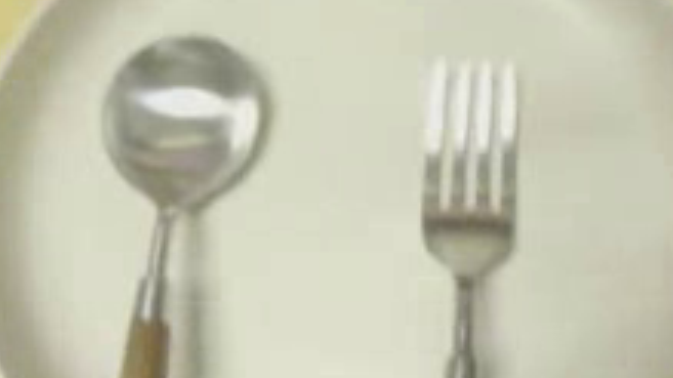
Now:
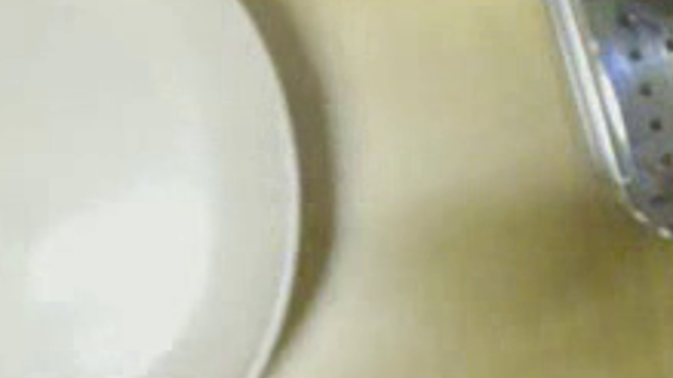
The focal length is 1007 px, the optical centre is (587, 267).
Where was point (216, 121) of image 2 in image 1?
[623, 125]
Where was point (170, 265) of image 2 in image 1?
[571, 275]
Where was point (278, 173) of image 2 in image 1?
out of view
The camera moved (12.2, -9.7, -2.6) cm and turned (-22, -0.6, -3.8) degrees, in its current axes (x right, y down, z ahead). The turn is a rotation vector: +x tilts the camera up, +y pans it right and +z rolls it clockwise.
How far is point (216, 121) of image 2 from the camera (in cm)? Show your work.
In image 1: (623, 125)
Lens distortion: too large to triangulate
Depth ≈ 26.4 cm
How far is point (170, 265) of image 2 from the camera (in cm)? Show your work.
In image 1: (571, 275)
Lens distortion: too large to triangulate
Depth ≈ 27.4 cm
